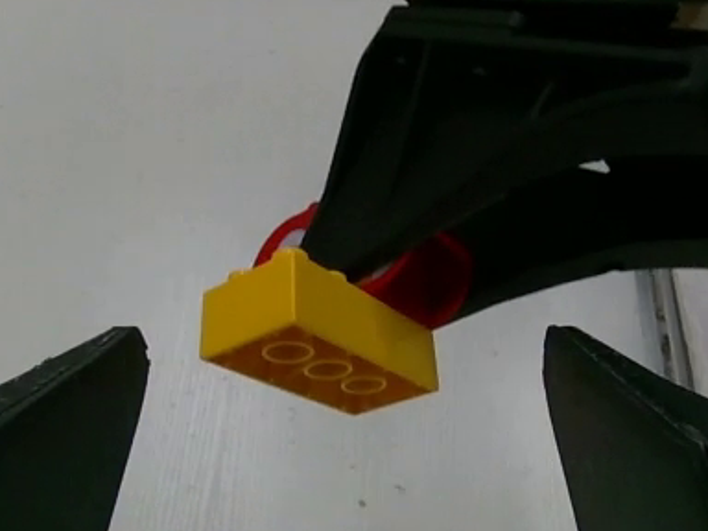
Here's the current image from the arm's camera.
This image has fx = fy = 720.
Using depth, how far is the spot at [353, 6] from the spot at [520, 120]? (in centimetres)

55.8

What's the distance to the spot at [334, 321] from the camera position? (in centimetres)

17.9

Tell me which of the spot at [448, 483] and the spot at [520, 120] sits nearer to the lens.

spot at [520, 120]

